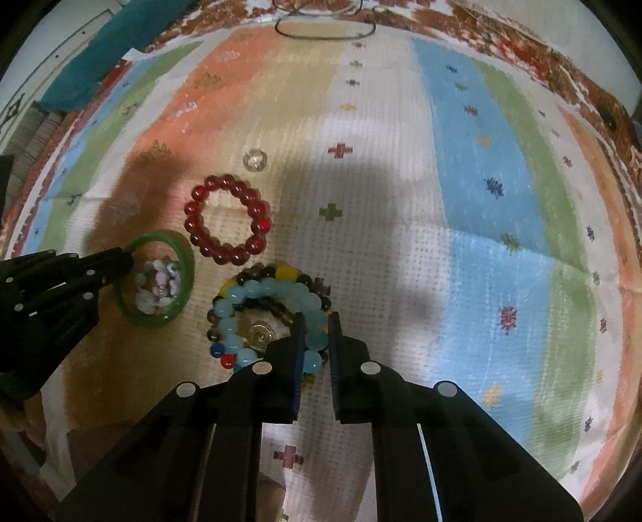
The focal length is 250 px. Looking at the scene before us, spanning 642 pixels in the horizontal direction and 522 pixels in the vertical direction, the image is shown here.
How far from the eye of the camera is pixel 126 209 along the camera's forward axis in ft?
0.58

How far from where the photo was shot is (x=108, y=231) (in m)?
0.17

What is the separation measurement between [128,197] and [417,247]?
25.8cm

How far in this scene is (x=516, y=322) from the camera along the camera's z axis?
138 millimetres

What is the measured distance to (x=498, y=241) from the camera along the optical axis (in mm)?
155

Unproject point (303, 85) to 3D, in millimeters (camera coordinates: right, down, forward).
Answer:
(-18, -191, 216)

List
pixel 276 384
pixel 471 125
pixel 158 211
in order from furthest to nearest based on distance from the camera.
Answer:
pixel 471 125 → pixel 158 211 → pixel 276 384

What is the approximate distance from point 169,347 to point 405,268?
0.558ft

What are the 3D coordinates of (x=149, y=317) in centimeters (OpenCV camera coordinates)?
(-12.6, 4.0, 14.8)

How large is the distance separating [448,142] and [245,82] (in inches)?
9.12

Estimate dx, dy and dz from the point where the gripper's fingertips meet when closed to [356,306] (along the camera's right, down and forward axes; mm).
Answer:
(21, -10, 19)

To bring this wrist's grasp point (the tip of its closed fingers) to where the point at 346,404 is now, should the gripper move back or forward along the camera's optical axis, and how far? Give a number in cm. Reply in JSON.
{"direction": "back", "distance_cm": 6.4}

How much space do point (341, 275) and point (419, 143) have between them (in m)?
0.14

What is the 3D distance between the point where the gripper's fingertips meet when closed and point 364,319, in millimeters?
31

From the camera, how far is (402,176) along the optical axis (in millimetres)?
175

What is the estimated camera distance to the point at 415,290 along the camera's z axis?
5.83 inches

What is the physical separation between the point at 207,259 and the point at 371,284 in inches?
4.47

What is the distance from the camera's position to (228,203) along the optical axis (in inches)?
6.87

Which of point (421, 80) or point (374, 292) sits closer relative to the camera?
point (374, 292)

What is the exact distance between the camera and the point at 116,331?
0.14 m

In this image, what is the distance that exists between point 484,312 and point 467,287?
23 millimetres

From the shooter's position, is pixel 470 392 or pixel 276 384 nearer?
pixel 276 384

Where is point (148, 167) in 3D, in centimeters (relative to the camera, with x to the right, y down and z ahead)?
(-17.3, -9.6, 19.0)

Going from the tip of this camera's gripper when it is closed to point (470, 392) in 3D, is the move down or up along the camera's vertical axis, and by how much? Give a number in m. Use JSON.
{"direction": "down", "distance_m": 0.051}

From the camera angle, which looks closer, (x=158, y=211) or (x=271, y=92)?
(x=158, y=211)

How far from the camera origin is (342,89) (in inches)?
8.36

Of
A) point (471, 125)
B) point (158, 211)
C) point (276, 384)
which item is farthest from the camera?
point (471, 125)
